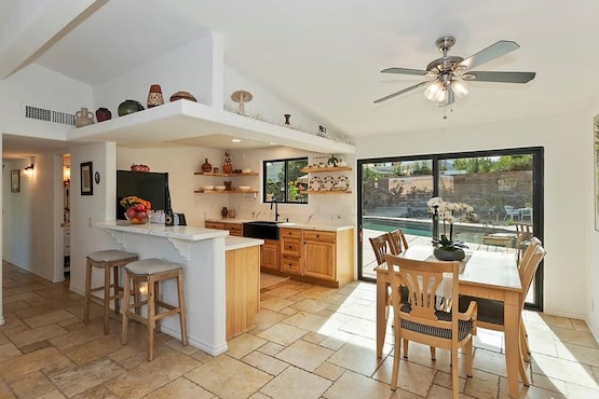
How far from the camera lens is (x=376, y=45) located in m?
2.79

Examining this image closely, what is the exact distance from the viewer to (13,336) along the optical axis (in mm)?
3258

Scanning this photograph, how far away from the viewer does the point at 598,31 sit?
2.32 m

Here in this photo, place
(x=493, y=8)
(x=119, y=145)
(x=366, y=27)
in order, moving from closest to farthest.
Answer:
1. (x=493, y=8)
2. (x=366, y=27)
3. (x=119, y=145)

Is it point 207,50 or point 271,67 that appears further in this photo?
point 271,67

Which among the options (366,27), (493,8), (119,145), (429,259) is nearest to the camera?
(493,8)

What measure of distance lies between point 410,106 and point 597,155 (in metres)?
1.87

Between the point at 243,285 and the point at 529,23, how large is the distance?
329 centimetres

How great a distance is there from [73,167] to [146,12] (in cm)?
293

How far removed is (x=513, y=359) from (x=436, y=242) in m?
1.34

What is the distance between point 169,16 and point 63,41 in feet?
4.75

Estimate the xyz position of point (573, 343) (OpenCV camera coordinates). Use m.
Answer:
(2.61, 1.37, 3.01)

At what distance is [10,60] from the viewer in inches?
119

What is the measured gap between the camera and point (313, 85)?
12.1 feet

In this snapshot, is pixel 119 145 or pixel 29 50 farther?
pixel 119 145

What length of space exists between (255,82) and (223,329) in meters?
2.68

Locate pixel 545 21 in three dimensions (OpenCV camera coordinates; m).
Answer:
(1.76, -1.27, 2.26)

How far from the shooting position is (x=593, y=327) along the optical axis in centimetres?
319

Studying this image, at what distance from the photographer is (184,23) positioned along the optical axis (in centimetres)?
277

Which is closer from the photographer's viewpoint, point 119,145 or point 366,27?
point 366,27

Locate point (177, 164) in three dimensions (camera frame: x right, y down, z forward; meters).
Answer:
(-2.23, -0.64, 5.97)

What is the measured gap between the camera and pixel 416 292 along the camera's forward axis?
227cm

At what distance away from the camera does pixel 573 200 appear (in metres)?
3.58
